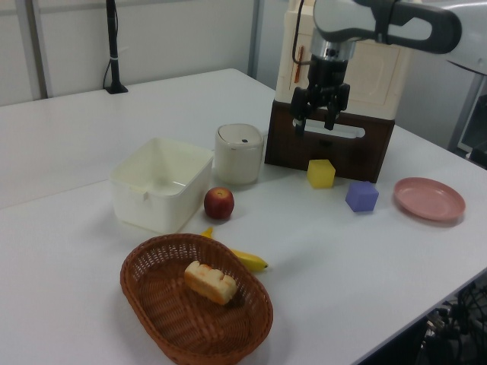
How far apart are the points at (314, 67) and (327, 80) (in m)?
0.04
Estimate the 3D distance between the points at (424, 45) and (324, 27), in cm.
17.1
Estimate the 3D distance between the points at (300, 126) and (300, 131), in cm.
1.4
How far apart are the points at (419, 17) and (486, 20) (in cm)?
8.5
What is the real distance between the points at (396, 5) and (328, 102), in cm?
31.9
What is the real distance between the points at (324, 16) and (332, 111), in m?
0.29
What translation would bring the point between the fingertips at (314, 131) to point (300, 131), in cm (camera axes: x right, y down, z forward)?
-3.4, 0.6, -3.7
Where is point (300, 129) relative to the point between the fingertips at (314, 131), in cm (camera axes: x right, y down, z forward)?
-3.6, 0.1, -4.1
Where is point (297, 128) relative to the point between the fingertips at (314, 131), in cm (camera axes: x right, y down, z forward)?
-4.2, -0.1, -3.6
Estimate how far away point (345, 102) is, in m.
1.01
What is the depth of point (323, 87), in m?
0.94
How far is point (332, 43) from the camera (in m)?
0.88
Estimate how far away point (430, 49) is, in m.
0.65
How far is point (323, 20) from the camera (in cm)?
75.5
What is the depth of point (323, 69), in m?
0.91
